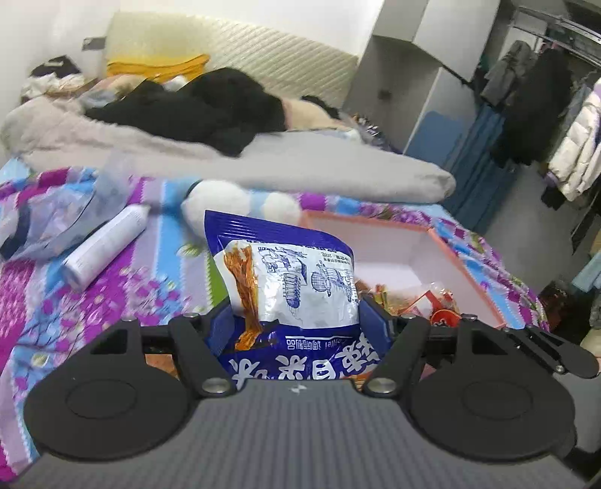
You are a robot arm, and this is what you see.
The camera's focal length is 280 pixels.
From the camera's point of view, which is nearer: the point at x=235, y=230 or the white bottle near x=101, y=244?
That's the point at x=235, y=230.

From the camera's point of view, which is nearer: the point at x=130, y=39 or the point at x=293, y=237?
That's the point at x=293, y=237.

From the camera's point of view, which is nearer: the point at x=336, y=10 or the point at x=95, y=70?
That's the point at x=95, y=70.

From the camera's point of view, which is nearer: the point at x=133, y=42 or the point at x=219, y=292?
That's the point at x=219, y=292.

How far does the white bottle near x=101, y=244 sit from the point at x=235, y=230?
About 0.363 m.

